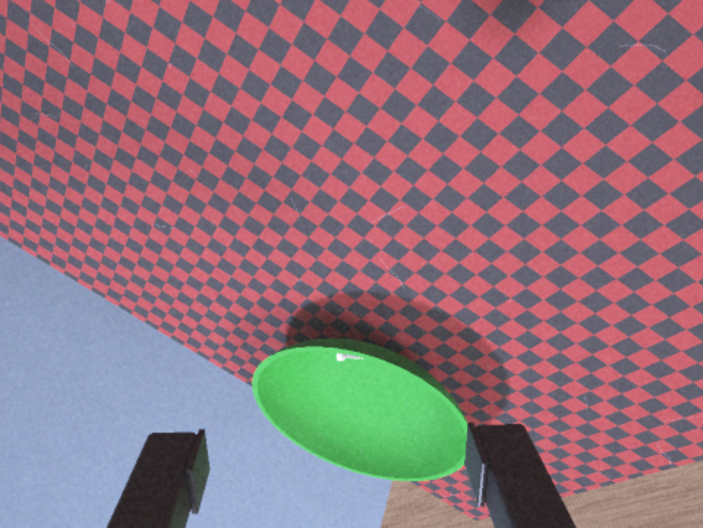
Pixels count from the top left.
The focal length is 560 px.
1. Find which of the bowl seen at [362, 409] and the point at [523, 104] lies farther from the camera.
The bowl seen at [362, 409].
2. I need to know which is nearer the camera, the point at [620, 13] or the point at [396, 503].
The point at [620, 13].
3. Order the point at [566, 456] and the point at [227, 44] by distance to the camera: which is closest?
The point at [227, 44].
